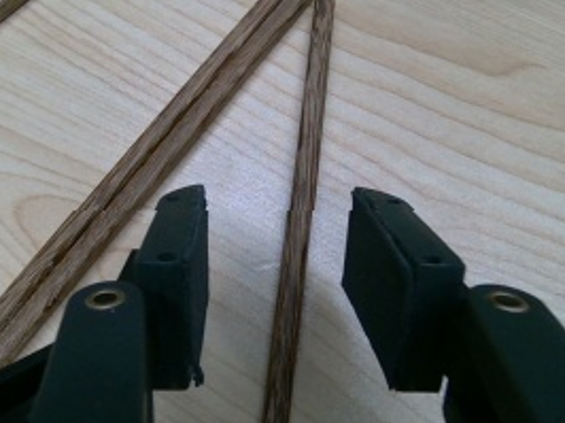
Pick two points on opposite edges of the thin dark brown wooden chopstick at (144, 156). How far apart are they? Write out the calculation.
Actual size ≈ 1.2 cm
Endpoints: (131, 145), (164, 173)
Size in pixels = √((164 - 131)² + (173 - 145)²) = 43 px
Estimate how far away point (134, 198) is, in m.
0.126
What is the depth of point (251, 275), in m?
0.121
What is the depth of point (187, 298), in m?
0.073
